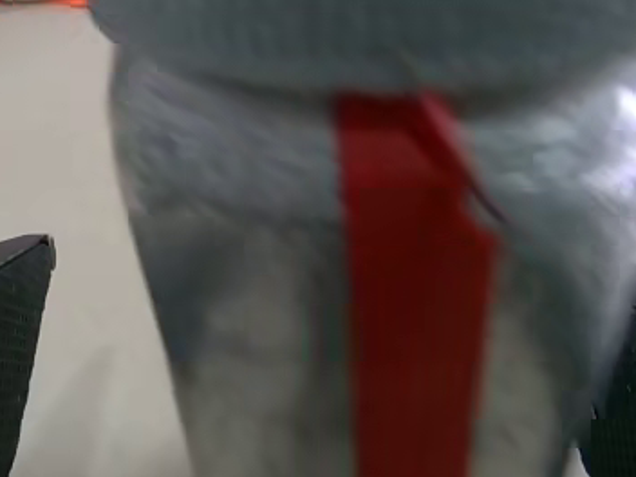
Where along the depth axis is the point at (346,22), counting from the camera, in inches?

1.9

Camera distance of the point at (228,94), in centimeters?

5.3

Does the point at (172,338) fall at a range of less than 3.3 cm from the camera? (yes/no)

no

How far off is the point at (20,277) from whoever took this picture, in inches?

3.3

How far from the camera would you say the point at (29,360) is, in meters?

0.088

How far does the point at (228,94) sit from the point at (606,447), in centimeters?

6.2

